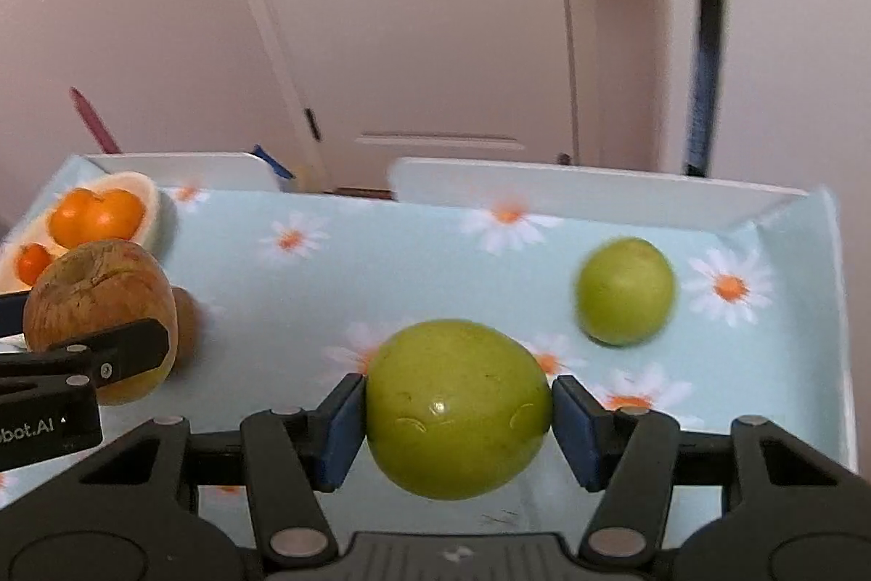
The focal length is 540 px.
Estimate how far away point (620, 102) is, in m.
1.220
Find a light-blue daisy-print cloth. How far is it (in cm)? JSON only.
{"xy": [301, 284], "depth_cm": 34.6}
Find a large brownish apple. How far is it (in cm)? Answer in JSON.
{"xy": [104, 284], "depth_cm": 17.6}
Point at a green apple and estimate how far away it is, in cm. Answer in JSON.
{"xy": [458, 401], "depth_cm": 12.2}
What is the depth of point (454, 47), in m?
1.248
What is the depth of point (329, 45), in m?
1.348
